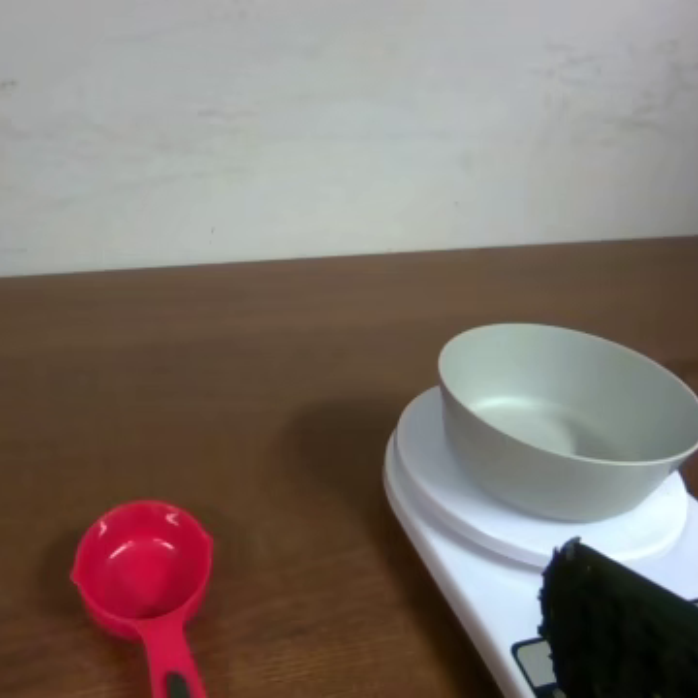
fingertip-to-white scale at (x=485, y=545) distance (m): 0.224
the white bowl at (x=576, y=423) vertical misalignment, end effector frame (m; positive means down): 0.117
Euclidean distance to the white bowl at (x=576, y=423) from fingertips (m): 0.307
